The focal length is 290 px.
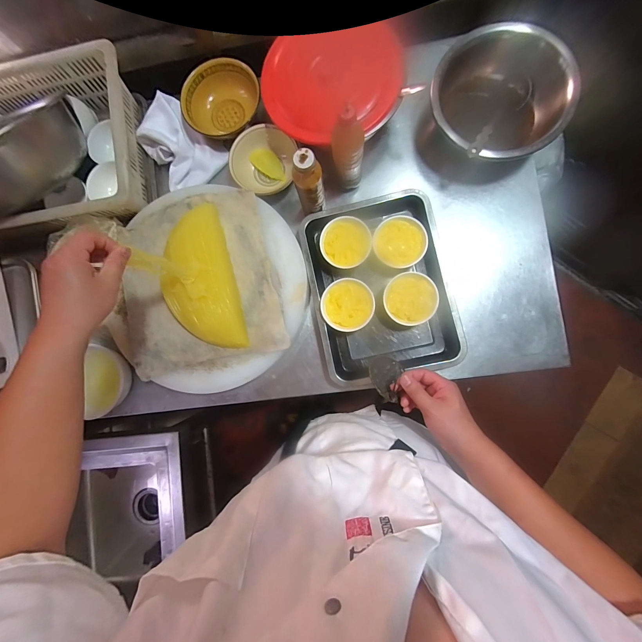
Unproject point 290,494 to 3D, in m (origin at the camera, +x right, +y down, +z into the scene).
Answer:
(-0.031, 0.179, 0.304)

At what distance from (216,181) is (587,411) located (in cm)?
193.0

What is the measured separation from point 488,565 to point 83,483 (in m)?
1.214

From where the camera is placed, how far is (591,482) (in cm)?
143.3

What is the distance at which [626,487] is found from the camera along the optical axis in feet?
4.571

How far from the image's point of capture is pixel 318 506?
0.964 ft

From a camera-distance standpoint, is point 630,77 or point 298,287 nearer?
point 298,287

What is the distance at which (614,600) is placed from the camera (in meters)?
0.305

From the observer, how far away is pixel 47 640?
209 mm

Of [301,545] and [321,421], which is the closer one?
[301,545]

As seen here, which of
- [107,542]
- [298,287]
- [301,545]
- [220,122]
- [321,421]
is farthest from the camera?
[107,542]

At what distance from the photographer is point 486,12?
719 millimetres

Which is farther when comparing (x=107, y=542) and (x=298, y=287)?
(x=107, y=542)

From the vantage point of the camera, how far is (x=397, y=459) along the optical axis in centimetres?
34.4

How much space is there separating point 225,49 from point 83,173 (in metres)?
0.440

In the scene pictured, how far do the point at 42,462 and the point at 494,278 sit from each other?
0.804 meters

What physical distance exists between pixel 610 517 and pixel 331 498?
6.114ft

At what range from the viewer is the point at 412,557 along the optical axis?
0.208 m

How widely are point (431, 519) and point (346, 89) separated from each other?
0.767m

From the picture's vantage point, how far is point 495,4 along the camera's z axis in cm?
70.6

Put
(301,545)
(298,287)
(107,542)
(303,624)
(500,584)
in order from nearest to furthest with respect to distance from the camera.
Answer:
1. (303,624)
2. (500,584)
3. (301,545)
4. (298,287)
5. (107,542)

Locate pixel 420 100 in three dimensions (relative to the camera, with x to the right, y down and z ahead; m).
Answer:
(0.236, -0.525, 0.699)

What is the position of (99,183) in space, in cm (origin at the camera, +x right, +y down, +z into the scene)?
(-52.6, -32.7, 69.8)
